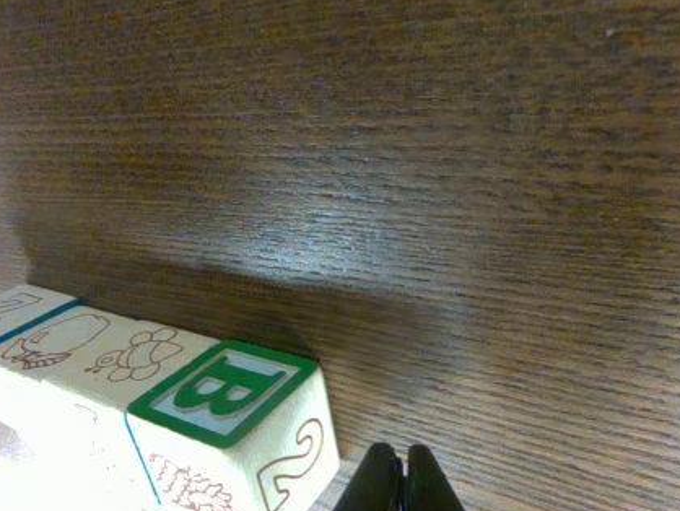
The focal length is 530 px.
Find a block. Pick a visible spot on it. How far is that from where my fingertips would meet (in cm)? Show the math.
Where the fingertips would meet: pixel (396, 470), depth ~ 9.5 cm
Block: pixel (230, 423), depth ~ 10.1 cm
Ahead = object depth - fingertip depth = 10.1 - 9.5 = 0.6 cm
Right of the fingertips ~ -3.2 cm
Down from the fingertips ~ -0.6 cm
Straight-line distance = sqrt(ahead**2 + right**2 + down**2) = sqrt(0.6**2 + (-3.2)**2 + (-0.6)**2) = 3.3 cm
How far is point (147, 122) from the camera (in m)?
0.113
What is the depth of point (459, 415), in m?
0.104
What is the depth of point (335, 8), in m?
0.081
